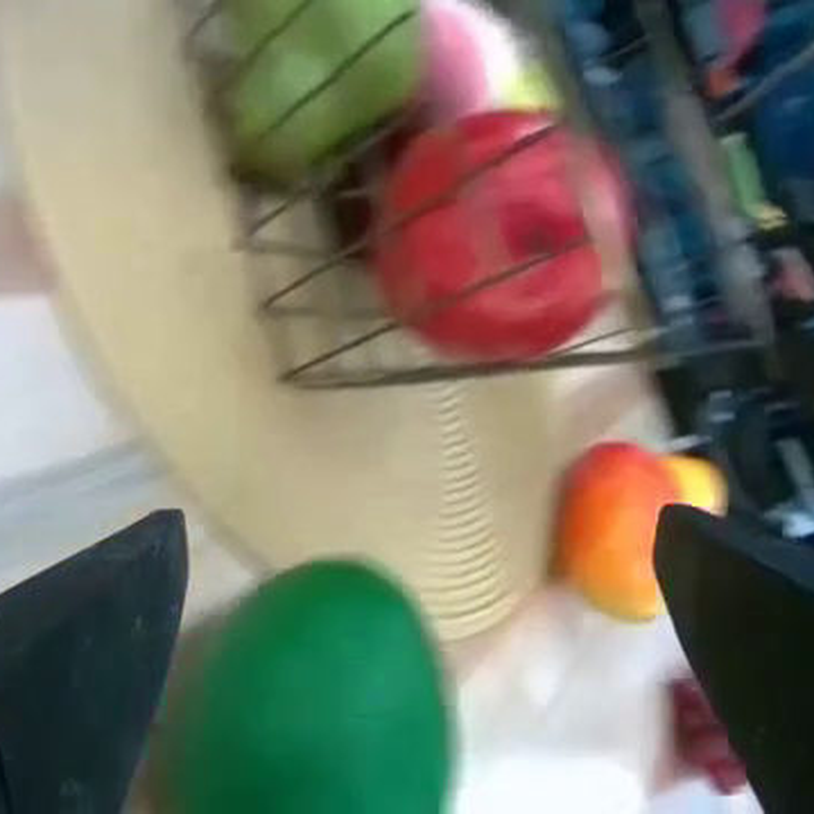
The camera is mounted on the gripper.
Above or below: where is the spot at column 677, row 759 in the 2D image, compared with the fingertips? below
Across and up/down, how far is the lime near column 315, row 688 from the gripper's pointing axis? 1.9 cm left, 5.3 cm down
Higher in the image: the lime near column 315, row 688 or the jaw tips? the jaw tips
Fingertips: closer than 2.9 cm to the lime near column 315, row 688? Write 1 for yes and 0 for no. 0
